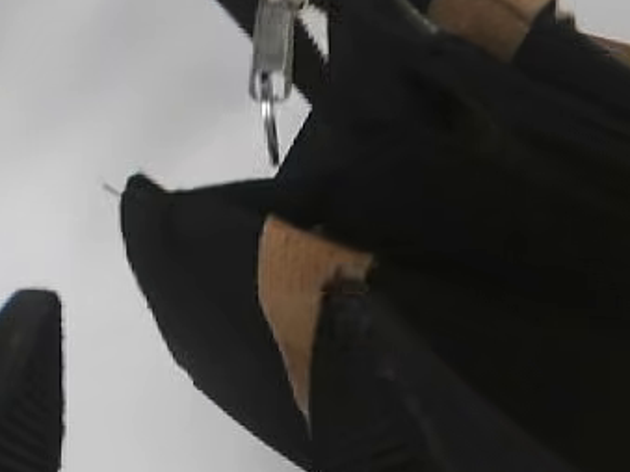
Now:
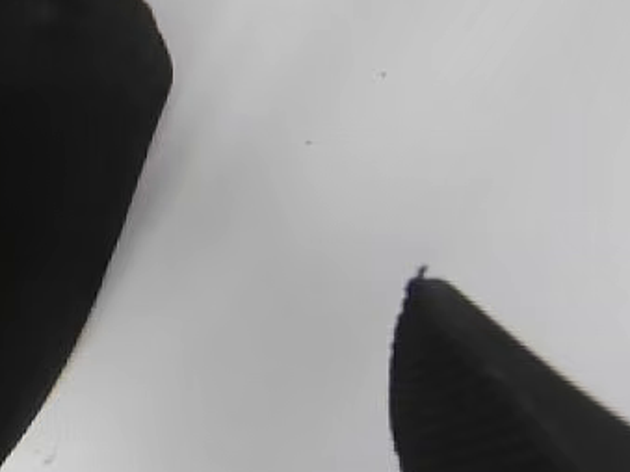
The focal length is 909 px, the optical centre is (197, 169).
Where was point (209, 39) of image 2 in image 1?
out of view
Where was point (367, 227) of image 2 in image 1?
out of view
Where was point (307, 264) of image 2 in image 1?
out of view
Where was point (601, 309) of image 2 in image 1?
out of view
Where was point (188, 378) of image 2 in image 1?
out of view
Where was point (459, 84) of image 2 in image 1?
out of view
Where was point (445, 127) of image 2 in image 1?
out of view
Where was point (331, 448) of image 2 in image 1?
out of view
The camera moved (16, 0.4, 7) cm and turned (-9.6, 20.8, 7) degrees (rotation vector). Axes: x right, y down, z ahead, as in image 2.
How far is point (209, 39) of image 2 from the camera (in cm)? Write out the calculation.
Same point in image 1: out of view, so can't triangulate
Estimated depth ≈ 33.1 cm
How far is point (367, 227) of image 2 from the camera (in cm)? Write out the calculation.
Same point in image 1: out of view, so can't triangulate
Estimated depth ≈ 32.9 cm
